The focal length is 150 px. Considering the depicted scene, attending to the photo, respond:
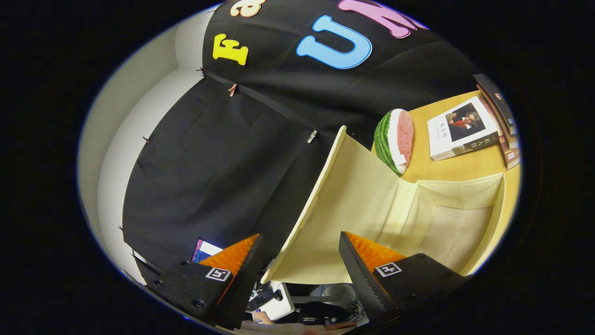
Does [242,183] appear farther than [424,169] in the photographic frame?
Yes

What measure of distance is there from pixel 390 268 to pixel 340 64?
83.3 cm

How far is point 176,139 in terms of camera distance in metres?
0.809

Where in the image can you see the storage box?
[372, 204]

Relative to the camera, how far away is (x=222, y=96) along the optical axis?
3.095ft

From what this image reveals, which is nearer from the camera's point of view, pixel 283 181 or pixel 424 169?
pixel 424 169

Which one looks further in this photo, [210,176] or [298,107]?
[298,107]

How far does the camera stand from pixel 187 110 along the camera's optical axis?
856 mm

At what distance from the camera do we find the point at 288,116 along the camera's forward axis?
1.034 m

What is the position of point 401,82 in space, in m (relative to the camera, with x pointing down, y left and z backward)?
(-0.484, -0.462, -0.460)

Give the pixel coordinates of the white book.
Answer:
(458, 130)

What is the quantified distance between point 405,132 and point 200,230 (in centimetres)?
123.0

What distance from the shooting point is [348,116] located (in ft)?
2.872

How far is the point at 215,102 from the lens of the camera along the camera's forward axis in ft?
3.032

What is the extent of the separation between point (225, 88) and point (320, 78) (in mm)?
814

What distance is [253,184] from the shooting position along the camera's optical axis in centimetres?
91.3

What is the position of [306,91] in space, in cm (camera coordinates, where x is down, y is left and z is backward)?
(-57.5, -2.9, -80.7)

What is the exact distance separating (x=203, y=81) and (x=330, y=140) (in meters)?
1.323

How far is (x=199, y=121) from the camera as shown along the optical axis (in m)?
0.875
